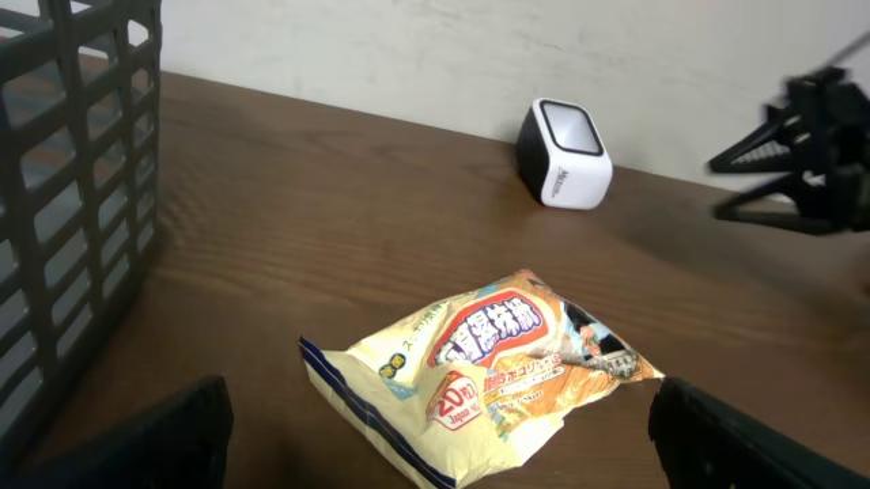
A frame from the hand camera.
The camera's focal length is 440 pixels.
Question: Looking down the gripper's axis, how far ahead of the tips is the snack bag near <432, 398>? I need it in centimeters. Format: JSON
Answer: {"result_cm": 10.4}

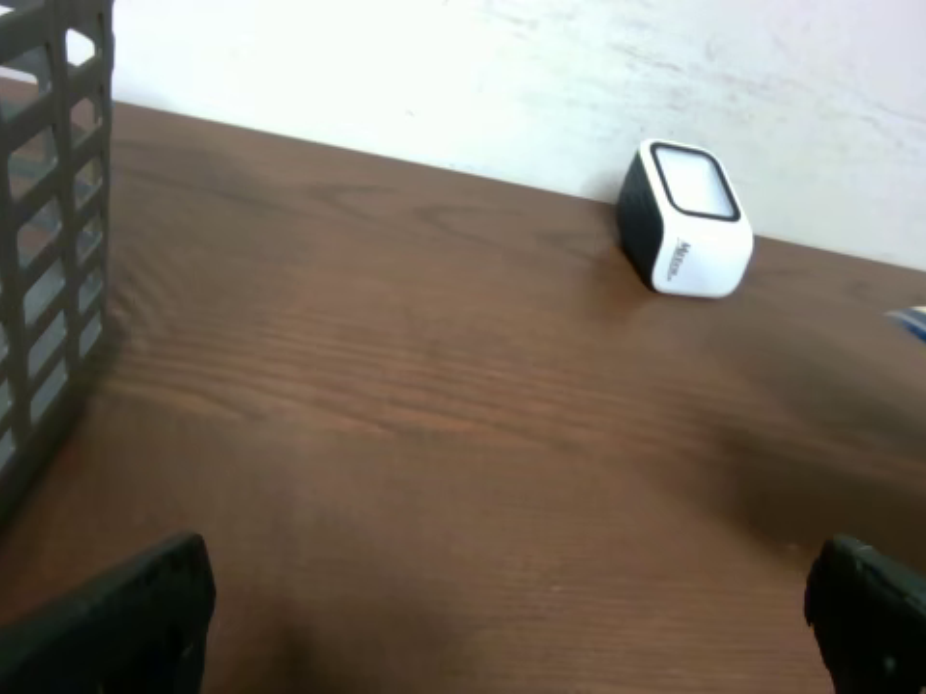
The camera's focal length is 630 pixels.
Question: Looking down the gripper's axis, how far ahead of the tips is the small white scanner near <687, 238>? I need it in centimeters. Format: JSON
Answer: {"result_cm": 40.2}

